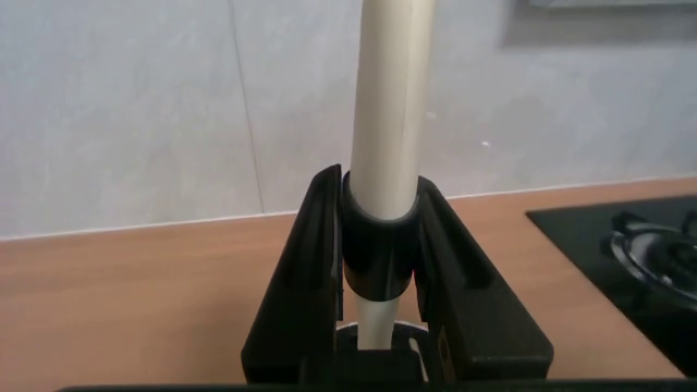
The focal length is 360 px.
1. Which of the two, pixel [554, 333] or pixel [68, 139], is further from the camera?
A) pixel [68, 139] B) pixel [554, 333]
A
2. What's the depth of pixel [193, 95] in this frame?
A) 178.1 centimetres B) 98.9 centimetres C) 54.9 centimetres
C
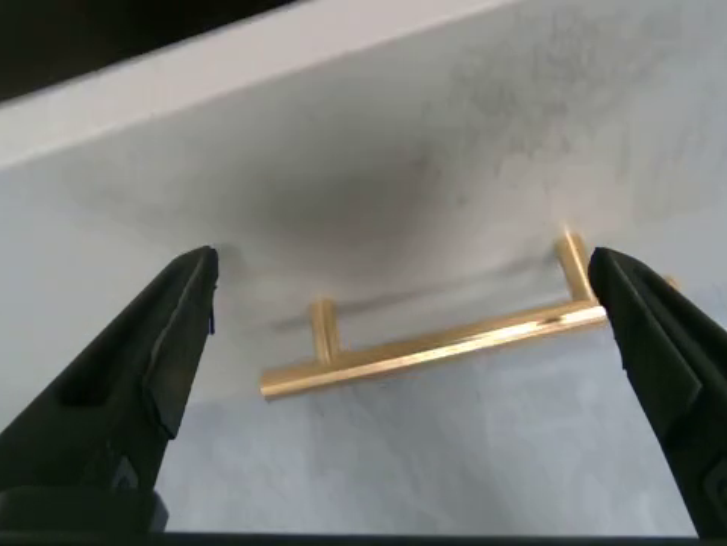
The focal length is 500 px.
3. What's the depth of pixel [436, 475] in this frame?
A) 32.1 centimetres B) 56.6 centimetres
B
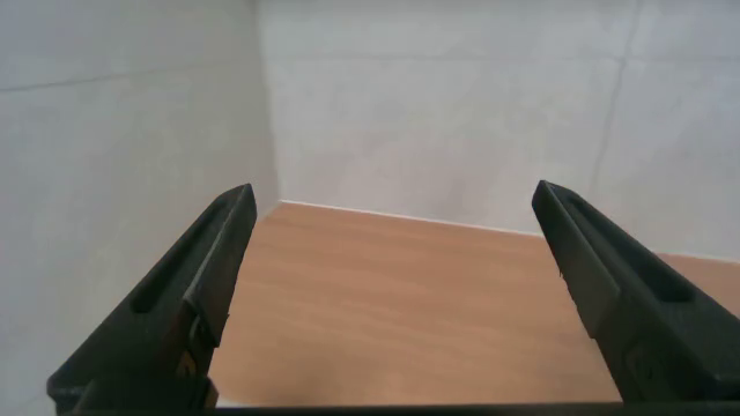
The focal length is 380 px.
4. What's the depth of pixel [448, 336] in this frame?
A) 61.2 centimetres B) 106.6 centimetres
A
